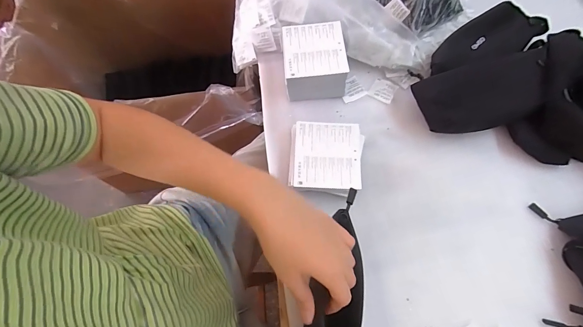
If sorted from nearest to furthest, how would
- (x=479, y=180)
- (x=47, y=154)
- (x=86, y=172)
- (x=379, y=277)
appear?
(x=47, y=154) → (x=379, y=277) → (x=479, y=180) → (x=86, y=172)

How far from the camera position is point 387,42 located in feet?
1.61

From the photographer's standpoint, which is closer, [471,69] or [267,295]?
[471,69]

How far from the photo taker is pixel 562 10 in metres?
0.57

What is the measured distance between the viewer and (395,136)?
1.554ft

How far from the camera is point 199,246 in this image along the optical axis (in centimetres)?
44.7

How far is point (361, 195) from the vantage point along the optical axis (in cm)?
43.6

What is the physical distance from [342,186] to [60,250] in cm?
30.1

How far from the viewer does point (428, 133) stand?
0.47 m

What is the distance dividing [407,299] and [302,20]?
437mm

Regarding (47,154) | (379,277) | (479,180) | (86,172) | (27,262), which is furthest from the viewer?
(86,172)

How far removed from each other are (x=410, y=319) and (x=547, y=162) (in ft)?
1.00

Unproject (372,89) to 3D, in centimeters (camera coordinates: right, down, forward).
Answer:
(13.1, -12.0, 50.3)

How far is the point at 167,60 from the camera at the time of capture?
3.822 ft

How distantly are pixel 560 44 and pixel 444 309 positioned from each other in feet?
1.37

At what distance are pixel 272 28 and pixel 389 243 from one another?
0.38 m

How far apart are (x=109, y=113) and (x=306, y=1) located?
0.34 meters

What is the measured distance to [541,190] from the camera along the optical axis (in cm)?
43.9

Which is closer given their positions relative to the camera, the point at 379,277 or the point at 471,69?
the point at 379,277

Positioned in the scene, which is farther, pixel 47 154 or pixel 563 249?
pixel 563 249

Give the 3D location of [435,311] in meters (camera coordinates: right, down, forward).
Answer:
(0.177, 0.183, 0.383)

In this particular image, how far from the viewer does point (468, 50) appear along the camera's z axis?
48.4cm

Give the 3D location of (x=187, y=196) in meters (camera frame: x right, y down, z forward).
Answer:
(-0.164, 0.051, 0.490)
